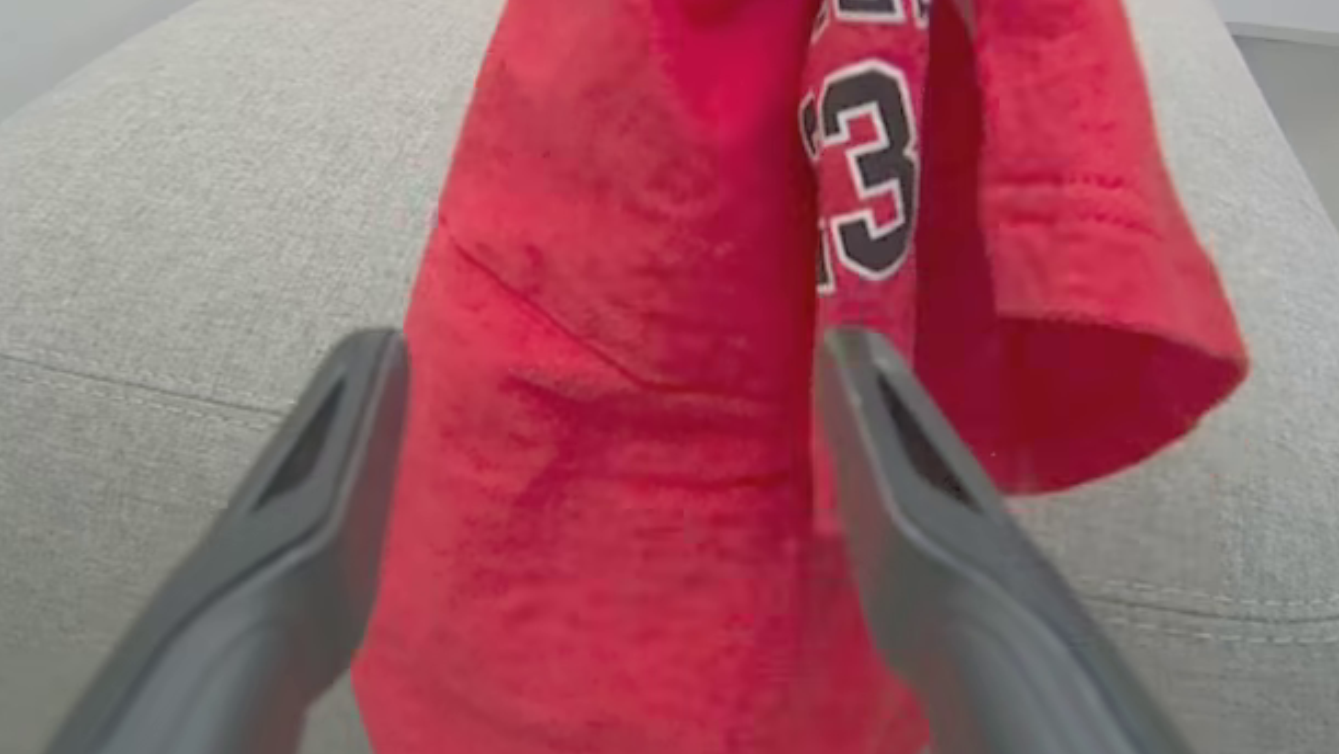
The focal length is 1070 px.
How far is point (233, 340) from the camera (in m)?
0.31
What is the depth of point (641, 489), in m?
0.17
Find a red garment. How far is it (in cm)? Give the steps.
Location: (643, 724)
Endpoints: (446, 194), (1192, 423)
Apparent size = √((1192 - 446)² + (423 - 194)²) = 780 px
Physical size ≈ 12.2 cm
Depth = focal length × physical size / apparent size = 1070 × 12.2 / 780 = 16.7 cm
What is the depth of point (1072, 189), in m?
0.14
